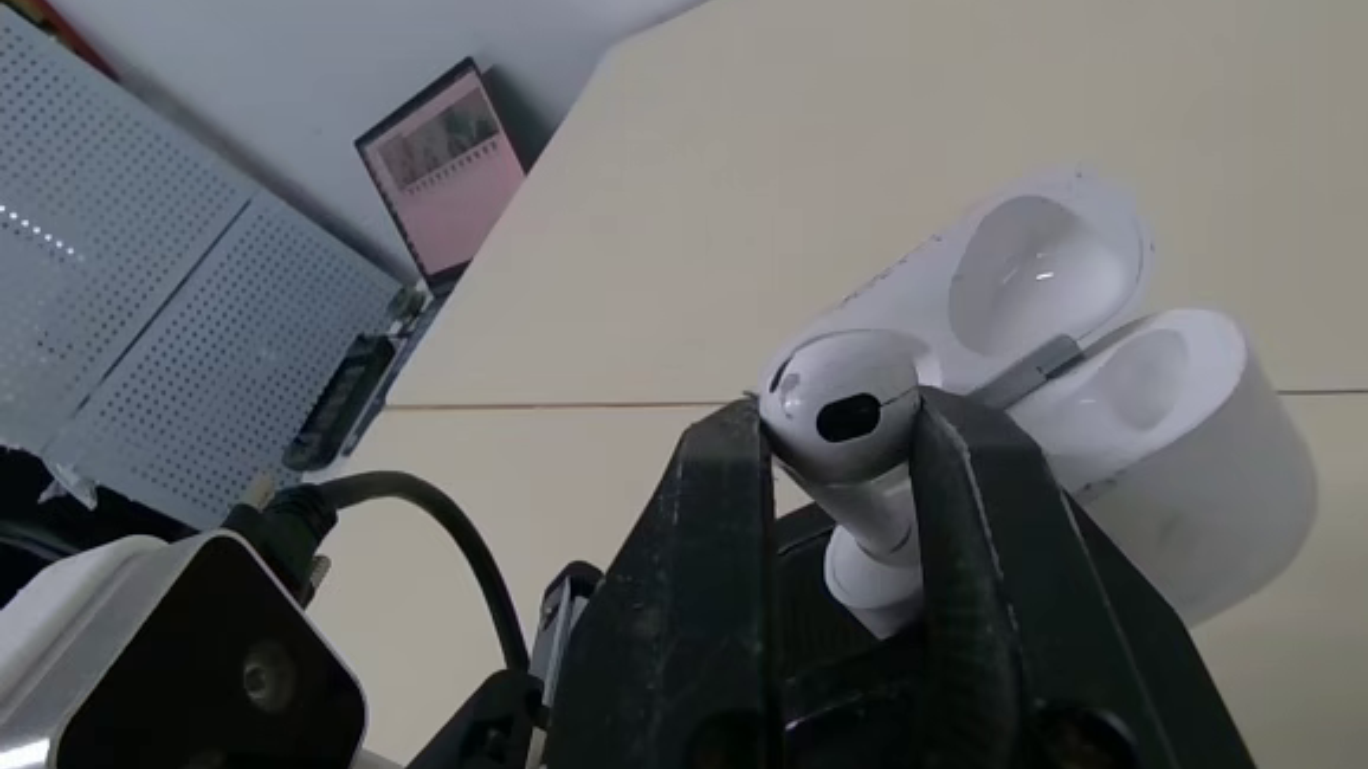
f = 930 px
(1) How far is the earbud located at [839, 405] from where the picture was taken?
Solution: 0.094 meters
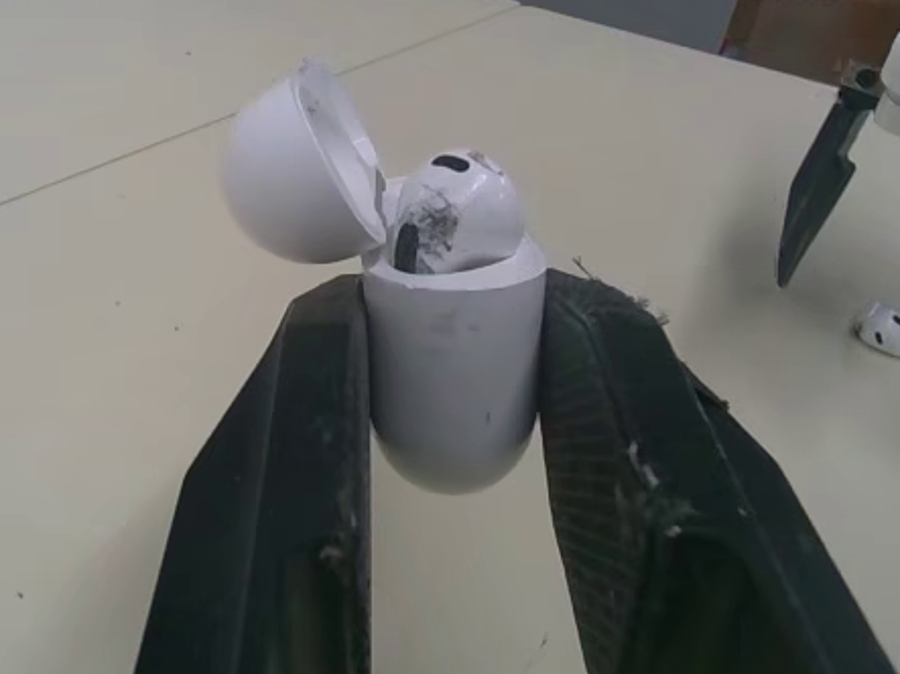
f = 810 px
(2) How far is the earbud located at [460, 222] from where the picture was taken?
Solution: 0.078 meters
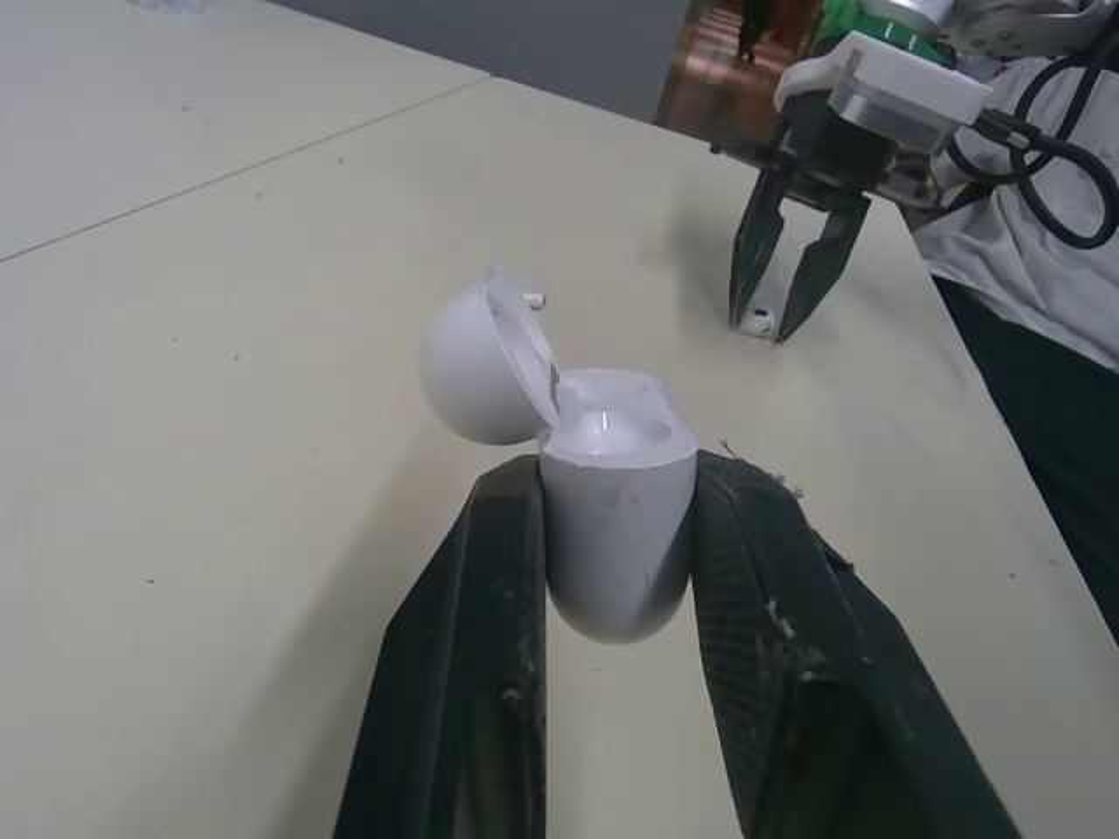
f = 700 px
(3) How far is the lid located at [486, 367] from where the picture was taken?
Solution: 0.086 meters
